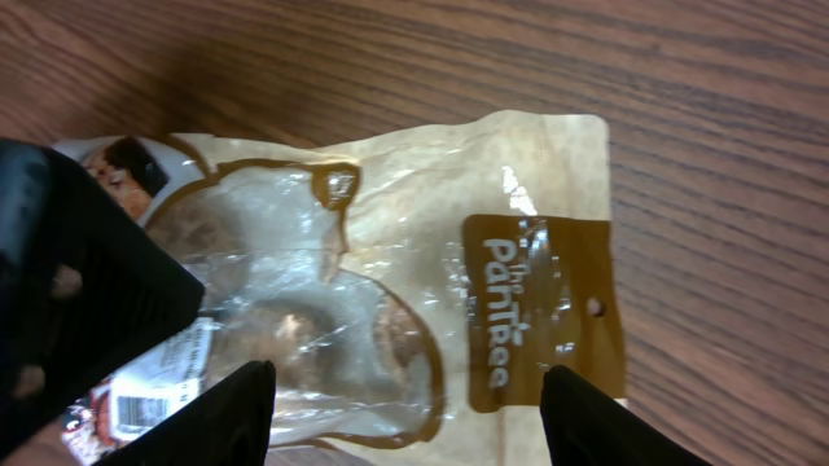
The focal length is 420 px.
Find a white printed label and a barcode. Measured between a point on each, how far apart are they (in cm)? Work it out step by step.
White printed label: at (157, 383), depth ≈ 16.2 cm
Barcode: at (143, 412), depth ≈ 16.2 cm
Difference across the image ≈ 1.3 cm
Depth difference = 16.2 − 16.2 = 0.0 cm
Straight-line distance = √(difference across the image² + depth difference²) = √(1.3² + 0.0²) = 1.3 cm
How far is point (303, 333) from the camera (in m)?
0.178
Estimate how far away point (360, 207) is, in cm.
18.3
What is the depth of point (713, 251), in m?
0.162
